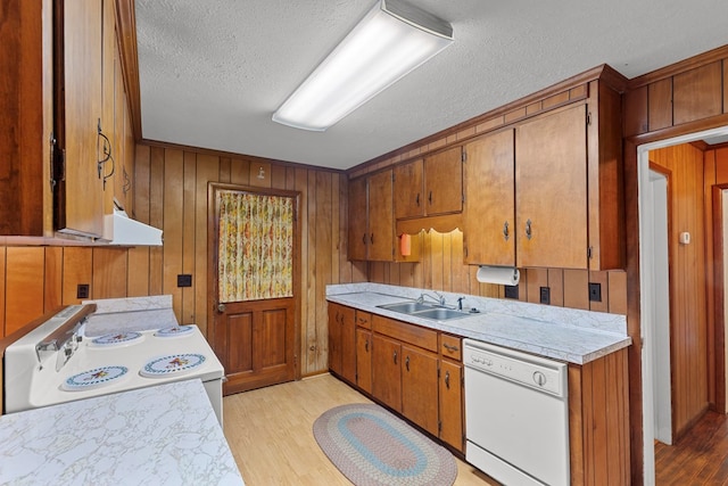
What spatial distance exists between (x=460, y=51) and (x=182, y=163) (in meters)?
2.68

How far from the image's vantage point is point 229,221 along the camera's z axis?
3457mm

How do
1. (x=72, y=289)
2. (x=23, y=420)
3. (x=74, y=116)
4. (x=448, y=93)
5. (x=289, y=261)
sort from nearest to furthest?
(x=74, y=116), (x=23, y=420), (x=448, y=93), (x=72, y=289), (x=289, y=261)

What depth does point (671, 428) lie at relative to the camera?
253 cm

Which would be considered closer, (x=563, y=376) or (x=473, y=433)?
(x=563, y=376)

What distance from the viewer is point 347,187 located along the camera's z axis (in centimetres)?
419

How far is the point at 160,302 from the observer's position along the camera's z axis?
3.06 metres

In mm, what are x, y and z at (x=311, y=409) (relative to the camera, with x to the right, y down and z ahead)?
(-480, 1507, 3109)

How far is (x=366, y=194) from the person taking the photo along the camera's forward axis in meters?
3.83

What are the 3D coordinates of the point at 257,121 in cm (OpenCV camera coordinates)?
(-79, -91, 255)

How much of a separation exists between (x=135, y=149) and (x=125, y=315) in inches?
55.9

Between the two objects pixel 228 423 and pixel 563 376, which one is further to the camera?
pixel 228 423

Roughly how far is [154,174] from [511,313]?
10.7 feet

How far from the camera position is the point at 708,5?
135 centimetres

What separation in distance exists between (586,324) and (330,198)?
2820 millimetres

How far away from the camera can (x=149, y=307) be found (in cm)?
299

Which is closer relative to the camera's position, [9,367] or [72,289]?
[9,367]

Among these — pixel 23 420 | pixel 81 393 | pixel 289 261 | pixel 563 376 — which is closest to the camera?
pixel 23 420

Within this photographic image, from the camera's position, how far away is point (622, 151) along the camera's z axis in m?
2.02

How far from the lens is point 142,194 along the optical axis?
3035 mm

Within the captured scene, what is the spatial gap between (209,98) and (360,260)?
2.36 metres

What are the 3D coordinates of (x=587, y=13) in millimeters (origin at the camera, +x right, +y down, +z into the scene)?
(910, -936, 1396)

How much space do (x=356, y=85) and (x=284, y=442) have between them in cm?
252
